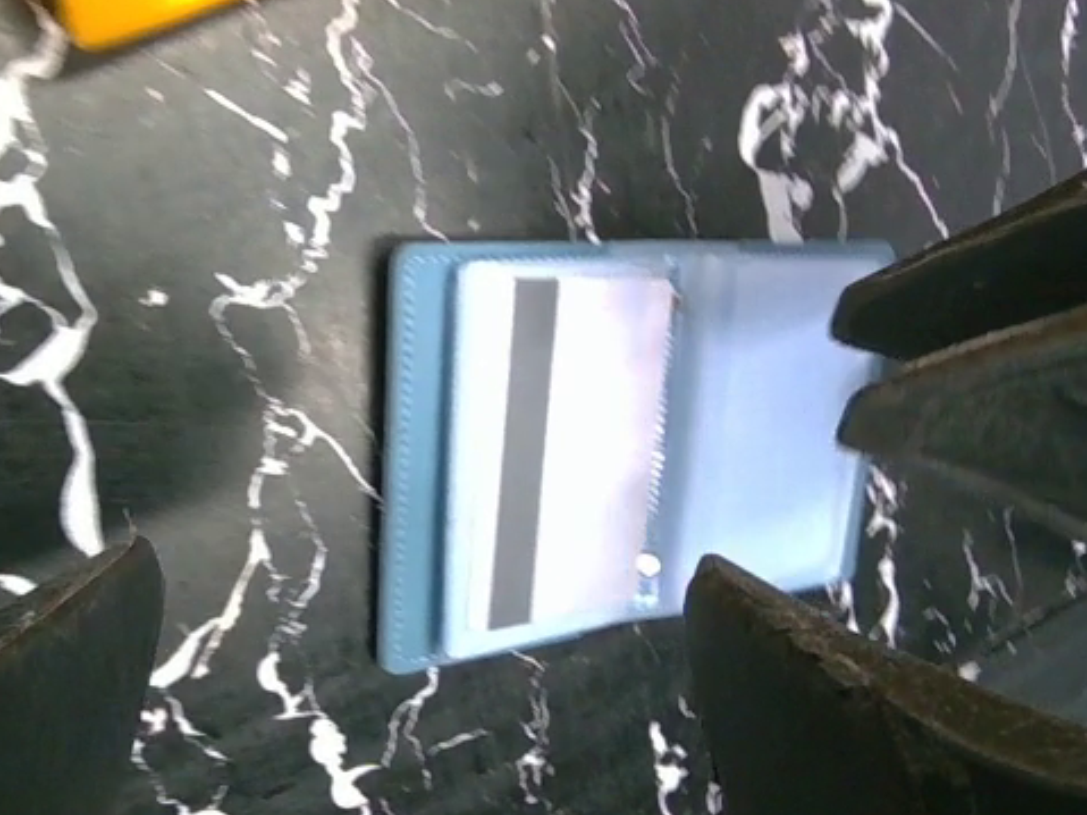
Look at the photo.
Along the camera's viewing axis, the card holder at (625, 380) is 242 mm out.
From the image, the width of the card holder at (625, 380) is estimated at 99 mm.
